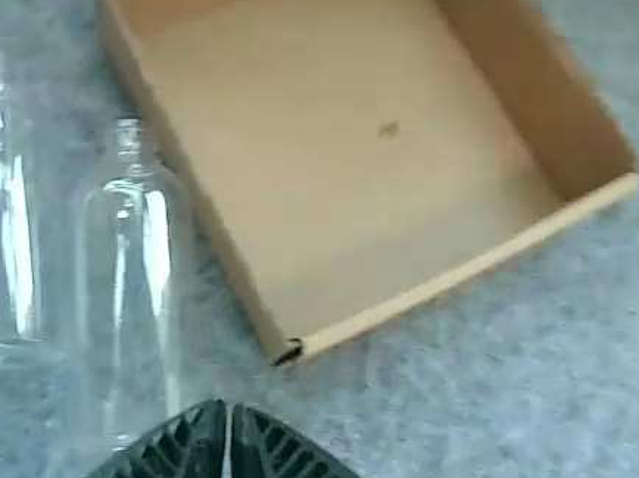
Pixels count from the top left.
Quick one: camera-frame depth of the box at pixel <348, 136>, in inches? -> Close to 10.7 in.
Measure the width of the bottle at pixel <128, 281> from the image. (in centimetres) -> I'd say 4.2 cm.
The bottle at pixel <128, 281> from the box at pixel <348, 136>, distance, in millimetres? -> Somewhere around 107 mm.
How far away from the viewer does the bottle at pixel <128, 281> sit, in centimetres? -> Estimated at 24.0 cm.
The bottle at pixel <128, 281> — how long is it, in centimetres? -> close to 11.8 cm
